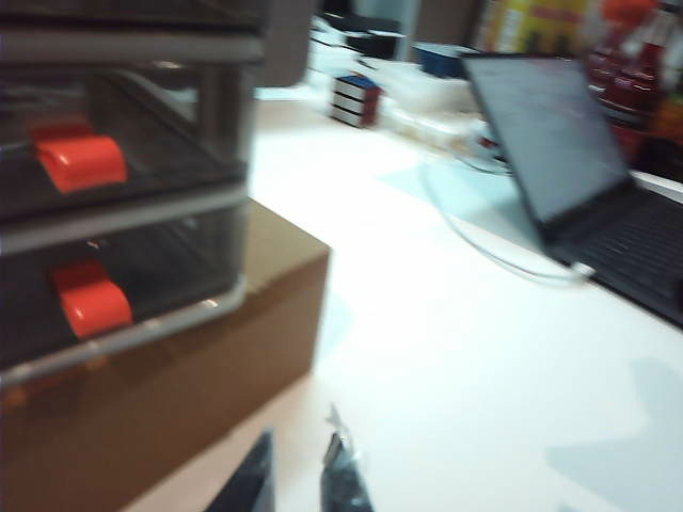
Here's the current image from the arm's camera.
[INFO] fingertips to the drawer at (x=93, y=136) (cm): 11
